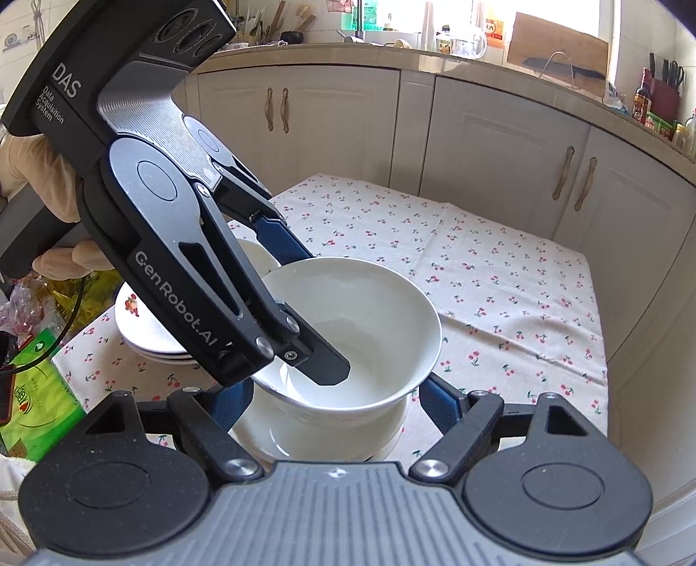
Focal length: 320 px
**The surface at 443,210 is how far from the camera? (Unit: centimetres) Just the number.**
53.5

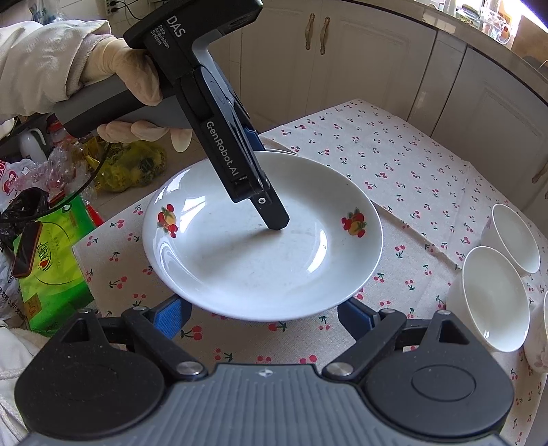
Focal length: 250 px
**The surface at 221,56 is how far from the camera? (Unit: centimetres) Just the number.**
99.5

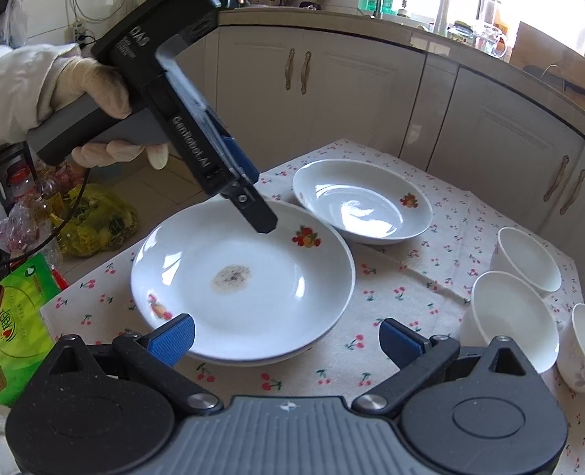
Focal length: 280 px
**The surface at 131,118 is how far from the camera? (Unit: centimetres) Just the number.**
17.8

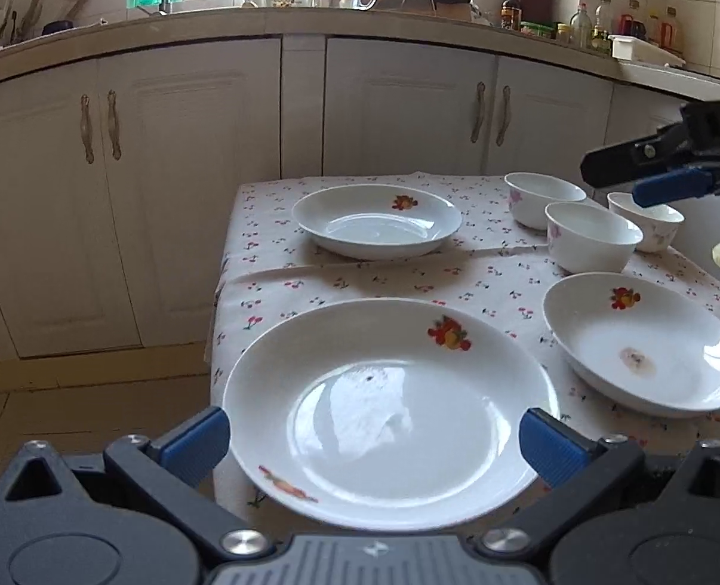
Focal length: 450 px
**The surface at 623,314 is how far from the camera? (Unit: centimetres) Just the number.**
34.5

